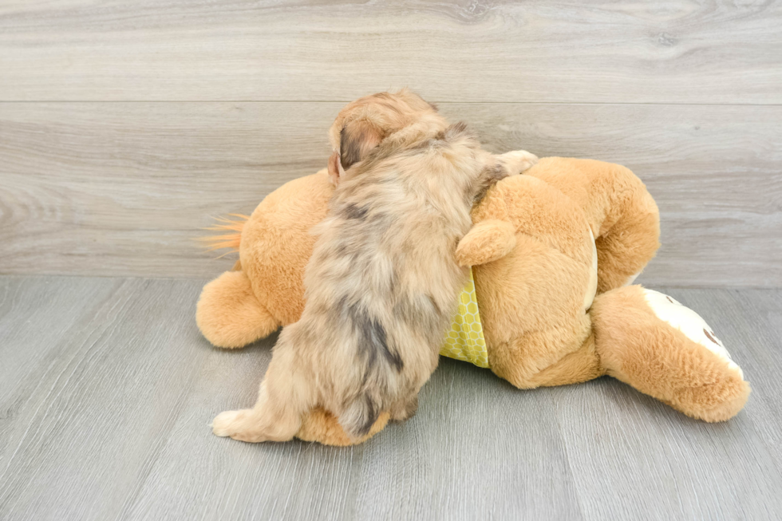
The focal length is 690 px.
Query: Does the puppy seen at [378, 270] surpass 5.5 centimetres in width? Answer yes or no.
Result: Yes.
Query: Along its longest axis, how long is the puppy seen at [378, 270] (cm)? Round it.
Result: 25
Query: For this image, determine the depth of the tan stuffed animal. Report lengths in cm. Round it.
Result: 52
